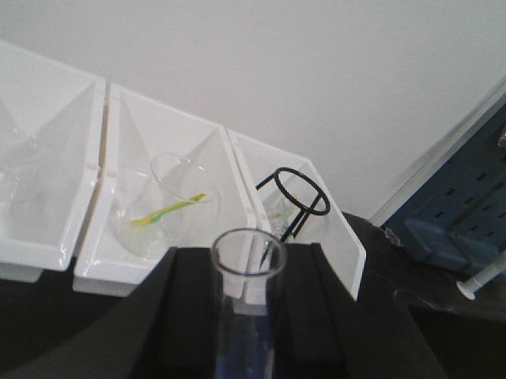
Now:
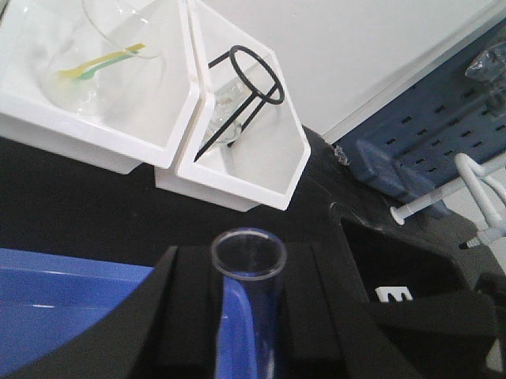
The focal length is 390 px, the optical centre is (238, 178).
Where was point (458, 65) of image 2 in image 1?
[488, 136]
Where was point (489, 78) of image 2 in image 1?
out of view
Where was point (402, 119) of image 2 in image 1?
[445, 192]
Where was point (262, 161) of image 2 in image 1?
hidden
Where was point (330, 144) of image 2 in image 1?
[379, 227]
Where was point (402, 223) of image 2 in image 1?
[472, 297]
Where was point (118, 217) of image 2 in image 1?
hidden
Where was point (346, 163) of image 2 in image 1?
[400, 244]
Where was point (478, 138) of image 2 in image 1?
out of view
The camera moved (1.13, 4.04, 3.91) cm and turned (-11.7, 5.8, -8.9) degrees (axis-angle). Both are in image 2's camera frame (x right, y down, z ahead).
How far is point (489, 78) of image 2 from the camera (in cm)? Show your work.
In image 1: out of view, so can't triangulate
Estimated depth ≈ 61.7 cm
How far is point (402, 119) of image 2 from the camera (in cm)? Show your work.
In image 1: (445, 192)
Lens distortion: small
Without the rotation = (445, 192) rotated by (11.7, -5.8, 8.9) degrees = (399, 141)
Disparity in y = 141 - 119 = 22 px
Pixels from centre = 141 - 178 = -37 px
Depth = (focal length * move down - pixels from centre * move ahead) / disparity = (390 * 4.04 - (-37) * 3.91) / 22 = (1575.6 - (-144.67)) / 22 = 1720.27 / 22 = 78.2 cm
